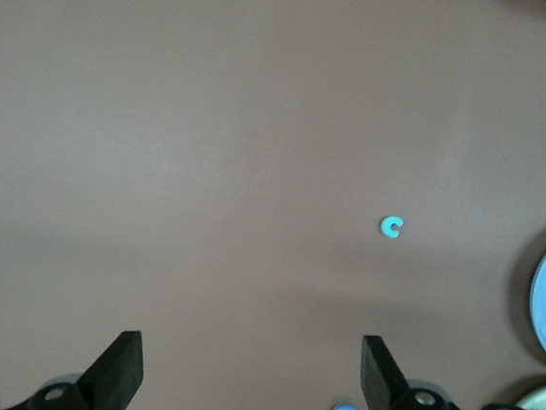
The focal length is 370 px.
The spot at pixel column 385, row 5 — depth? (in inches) It's 17.4 inches away.
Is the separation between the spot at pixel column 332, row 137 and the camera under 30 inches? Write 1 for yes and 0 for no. 1
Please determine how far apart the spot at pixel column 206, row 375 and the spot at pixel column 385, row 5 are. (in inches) Roughly 19.4 inches.
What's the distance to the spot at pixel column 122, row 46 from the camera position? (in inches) I'd say 17.4 inches.
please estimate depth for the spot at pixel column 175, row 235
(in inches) The depth is 17.5 inches.
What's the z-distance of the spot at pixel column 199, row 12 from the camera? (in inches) 17.4 inches or so.
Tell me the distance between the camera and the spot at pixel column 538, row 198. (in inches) Around 17.6 inches.
